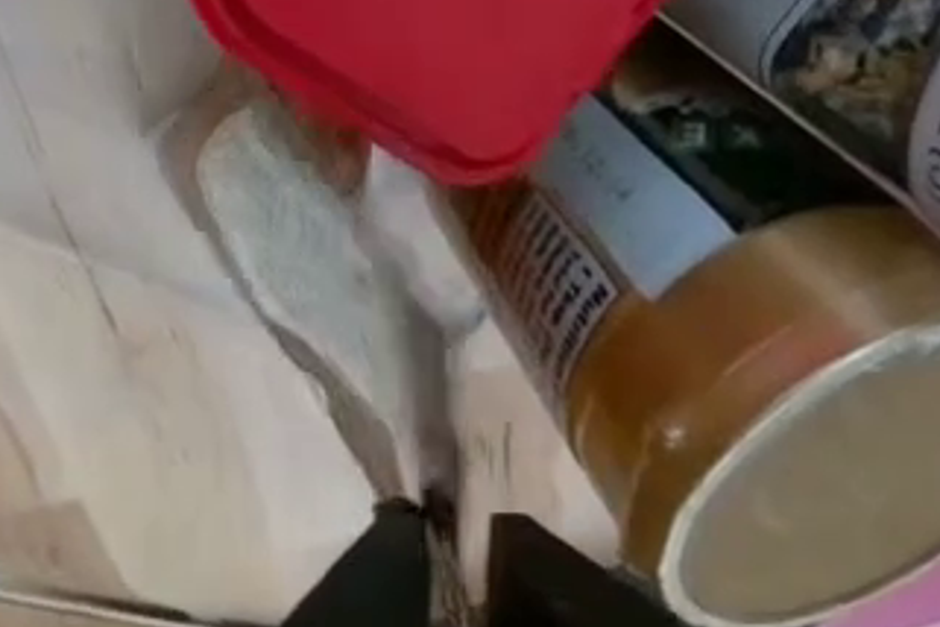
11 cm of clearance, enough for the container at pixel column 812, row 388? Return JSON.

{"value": true}

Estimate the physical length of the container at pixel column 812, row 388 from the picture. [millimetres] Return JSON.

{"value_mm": 79}

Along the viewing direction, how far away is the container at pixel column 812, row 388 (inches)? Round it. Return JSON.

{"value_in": 4}

